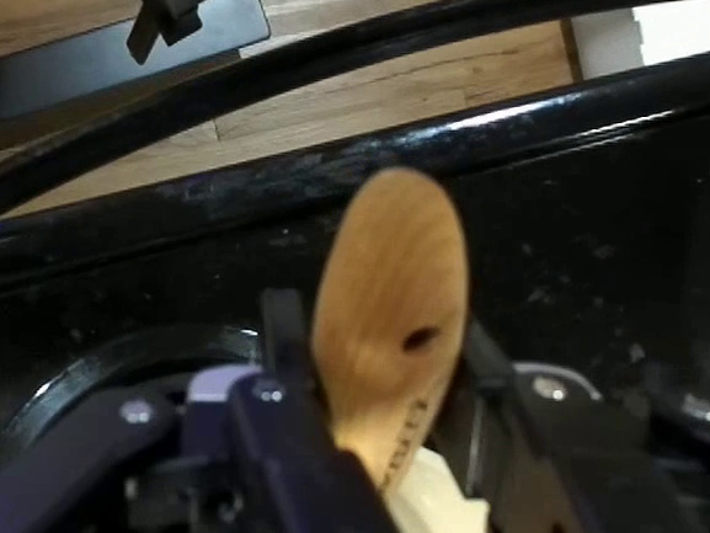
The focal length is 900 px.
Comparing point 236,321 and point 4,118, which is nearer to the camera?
point 236,321

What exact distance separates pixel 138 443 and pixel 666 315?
365 mm

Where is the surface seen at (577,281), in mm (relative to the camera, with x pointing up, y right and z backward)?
(-7, 96, -420)

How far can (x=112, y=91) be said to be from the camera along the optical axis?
1141 millimetres

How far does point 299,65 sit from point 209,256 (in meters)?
0.14

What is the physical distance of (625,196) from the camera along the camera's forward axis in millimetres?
426

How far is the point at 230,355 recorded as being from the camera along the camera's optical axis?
0.36 metres

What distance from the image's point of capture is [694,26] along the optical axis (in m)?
1.29

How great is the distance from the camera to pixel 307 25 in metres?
1.29

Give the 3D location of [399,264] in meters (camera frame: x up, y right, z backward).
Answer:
(0.000, 0.007, -0.144)

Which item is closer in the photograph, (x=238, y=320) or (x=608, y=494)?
(x=608, y=494)

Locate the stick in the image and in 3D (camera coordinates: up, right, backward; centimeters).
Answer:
(390, 281), at (-0.2, 0.5, -14.5)

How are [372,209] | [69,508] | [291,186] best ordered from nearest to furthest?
1. [69,508]
2. [372,209]
3. [291,186]

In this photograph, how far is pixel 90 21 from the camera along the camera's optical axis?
3.933 feet

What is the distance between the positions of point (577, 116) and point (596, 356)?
106 millimetres

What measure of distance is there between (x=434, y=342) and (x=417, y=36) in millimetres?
351

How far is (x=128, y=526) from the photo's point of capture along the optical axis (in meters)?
0.11

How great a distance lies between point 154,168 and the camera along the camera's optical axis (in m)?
1.21
